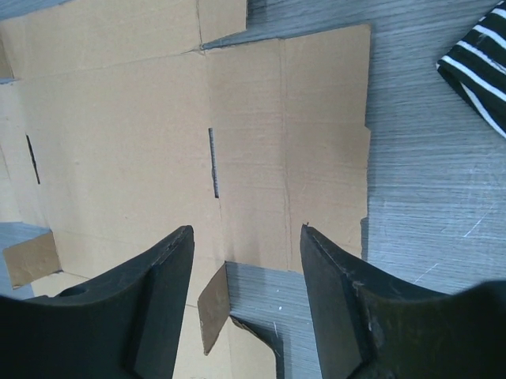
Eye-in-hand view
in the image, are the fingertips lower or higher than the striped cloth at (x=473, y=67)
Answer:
The fingertips are lower in the image.
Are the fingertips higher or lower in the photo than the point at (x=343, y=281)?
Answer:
The fingertips are higher in the photo.
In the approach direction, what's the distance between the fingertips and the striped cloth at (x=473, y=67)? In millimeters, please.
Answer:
It's 74 millimetres.
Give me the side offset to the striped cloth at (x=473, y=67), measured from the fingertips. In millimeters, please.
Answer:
Best guess: 122 millimetres right.
